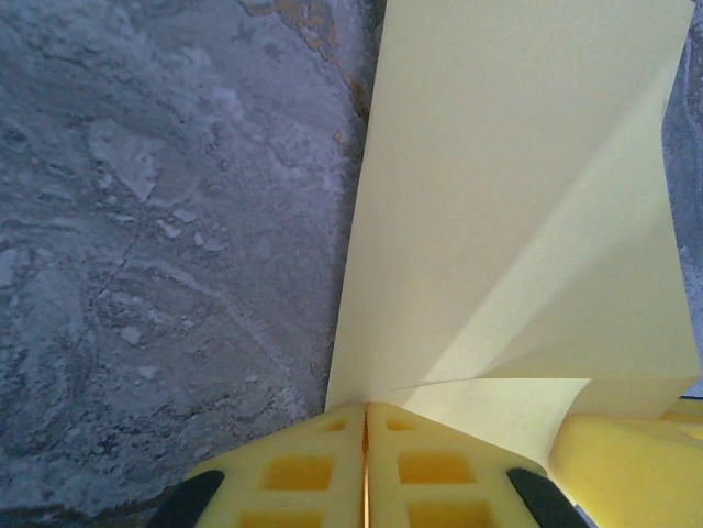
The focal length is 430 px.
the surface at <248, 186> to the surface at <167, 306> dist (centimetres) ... 2.3
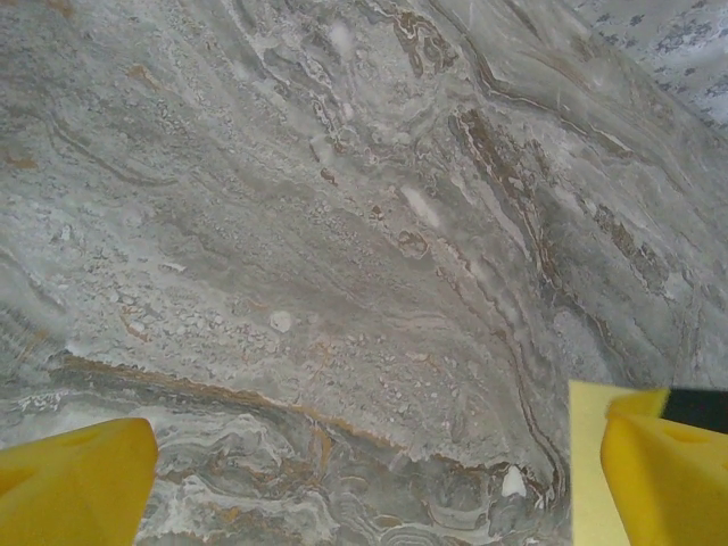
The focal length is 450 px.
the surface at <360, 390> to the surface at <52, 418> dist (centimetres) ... 13.0
